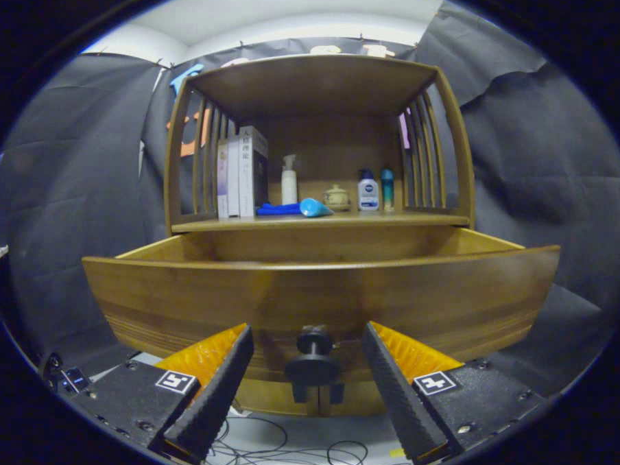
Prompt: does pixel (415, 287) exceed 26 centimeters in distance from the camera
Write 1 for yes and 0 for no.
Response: 0

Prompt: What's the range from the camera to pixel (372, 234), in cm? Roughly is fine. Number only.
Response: 38

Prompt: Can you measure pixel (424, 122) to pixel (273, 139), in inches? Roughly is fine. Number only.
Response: 18

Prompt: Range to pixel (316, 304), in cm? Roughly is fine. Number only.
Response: 14

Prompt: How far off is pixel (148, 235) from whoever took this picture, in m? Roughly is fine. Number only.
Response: 0.95

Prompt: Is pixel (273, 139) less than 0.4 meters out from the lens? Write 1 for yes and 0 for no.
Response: 0

